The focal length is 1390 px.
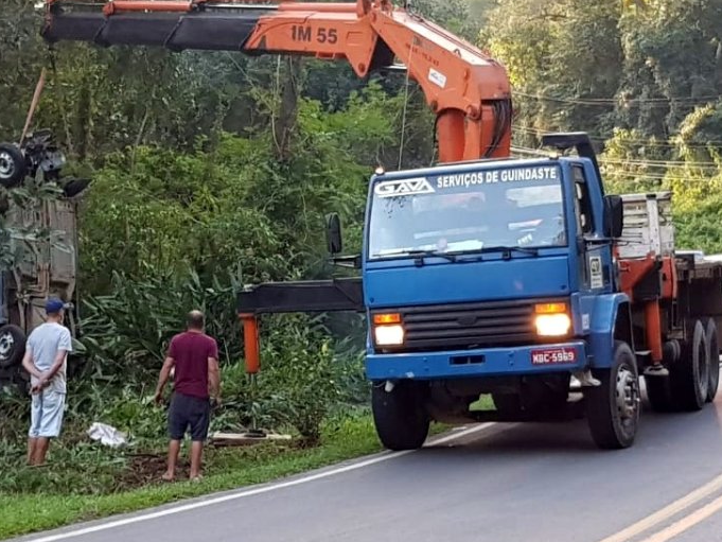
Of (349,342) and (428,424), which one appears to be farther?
(349,342)

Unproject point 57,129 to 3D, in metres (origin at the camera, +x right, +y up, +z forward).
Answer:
(-5.32, 2.48, 24.22)

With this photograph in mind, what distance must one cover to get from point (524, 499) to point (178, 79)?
53.8 feet

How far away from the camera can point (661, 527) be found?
9236 millimetres

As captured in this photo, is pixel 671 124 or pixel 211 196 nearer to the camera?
pixel 211 196

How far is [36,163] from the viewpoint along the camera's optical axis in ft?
51.9

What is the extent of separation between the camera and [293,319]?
1948 cm

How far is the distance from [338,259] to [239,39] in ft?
15.5

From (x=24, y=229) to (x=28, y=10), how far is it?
5985 mm

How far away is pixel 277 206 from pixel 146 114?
366 centimetres

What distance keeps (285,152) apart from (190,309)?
7.04m

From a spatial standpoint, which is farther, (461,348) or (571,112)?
(571,112)

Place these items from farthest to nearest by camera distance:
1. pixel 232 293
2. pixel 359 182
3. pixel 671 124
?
pixel 671 124, pixel 359 182, pixel 232 293

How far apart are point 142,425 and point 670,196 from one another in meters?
7.19

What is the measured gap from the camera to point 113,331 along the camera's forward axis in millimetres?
18669

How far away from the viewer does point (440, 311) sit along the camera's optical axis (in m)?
12.7

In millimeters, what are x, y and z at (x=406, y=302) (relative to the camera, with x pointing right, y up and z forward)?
(420, -294, 12821)

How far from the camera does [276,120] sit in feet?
90.2

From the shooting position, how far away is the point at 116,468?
42.9 feet

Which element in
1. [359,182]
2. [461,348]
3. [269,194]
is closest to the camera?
[461,348]

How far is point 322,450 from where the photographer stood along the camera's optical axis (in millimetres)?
14261

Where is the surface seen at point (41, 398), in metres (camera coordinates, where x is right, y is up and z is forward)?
(-3.01, -1.20, 13.01)

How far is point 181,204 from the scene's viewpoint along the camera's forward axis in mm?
24818
